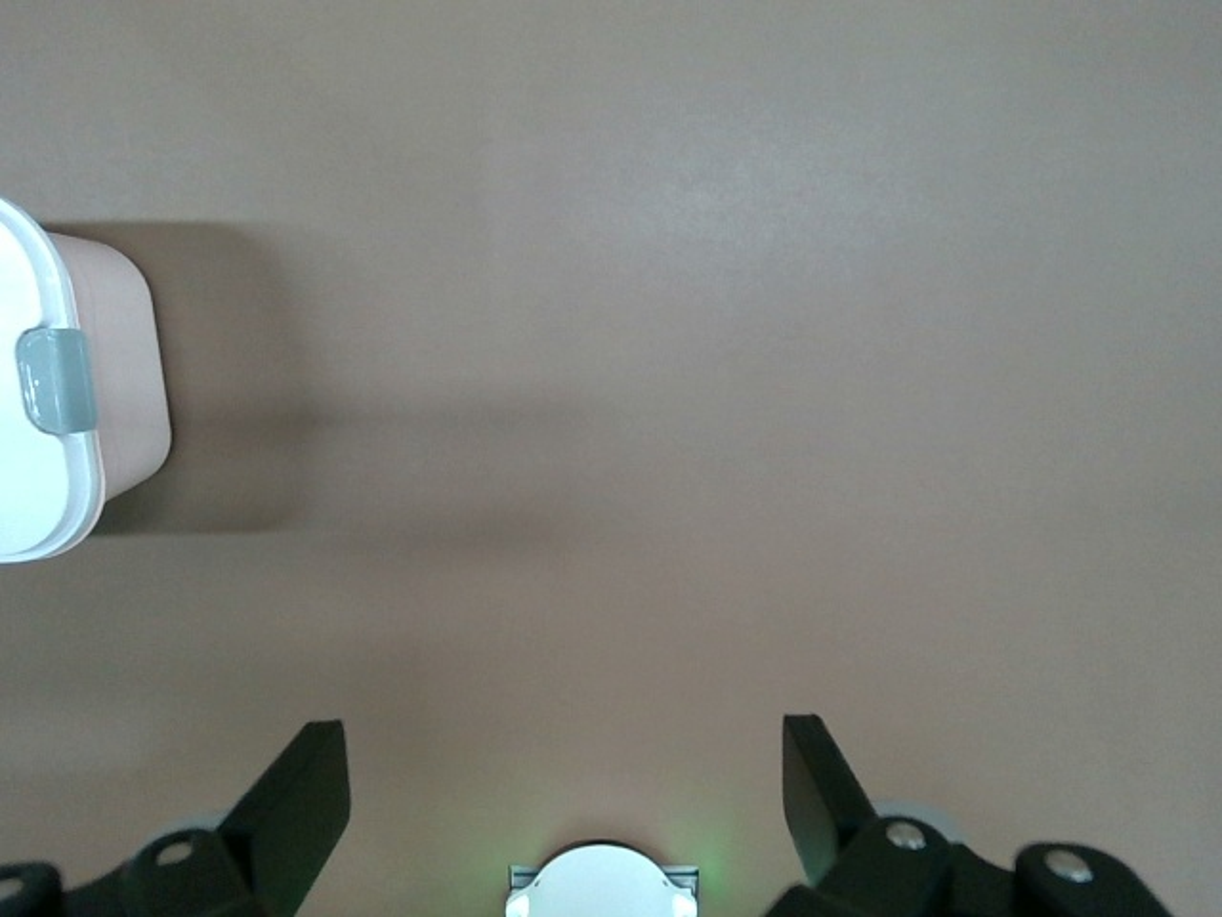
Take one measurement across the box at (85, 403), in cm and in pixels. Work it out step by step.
True span ≈ 20.9 cm
Endpoints: (85, 241), (85, 537)
Span in the image = 537 − 241 = 296 px
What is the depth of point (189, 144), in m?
0.57
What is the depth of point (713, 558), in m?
0.65
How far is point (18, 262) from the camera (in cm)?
44.2
